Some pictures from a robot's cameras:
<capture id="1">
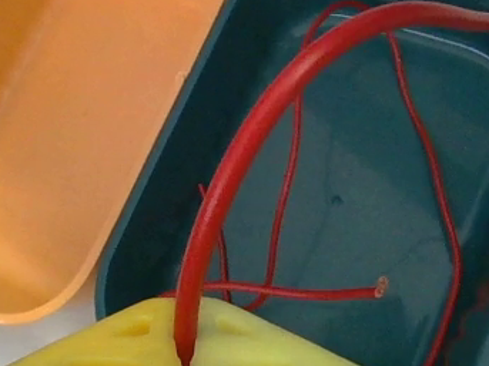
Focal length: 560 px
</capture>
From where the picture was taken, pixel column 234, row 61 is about 12.1 inches away.
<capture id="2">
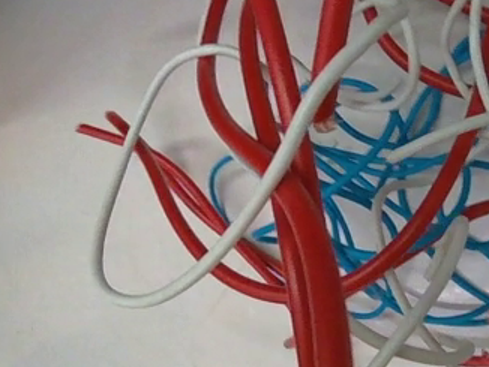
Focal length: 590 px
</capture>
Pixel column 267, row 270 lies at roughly 7.6 inches from the camera.
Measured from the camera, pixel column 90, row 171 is 9.5 inches away.
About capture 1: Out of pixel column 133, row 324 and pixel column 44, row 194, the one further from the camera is pixel column 44, row 194.
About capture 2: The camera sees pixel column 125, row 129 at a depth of 8.4 inches.
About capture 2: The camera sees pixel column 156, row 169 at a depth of 7.9 inches.
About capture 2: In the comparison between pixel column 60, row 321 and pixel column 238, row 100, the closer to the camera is pixel column 238, row 100.
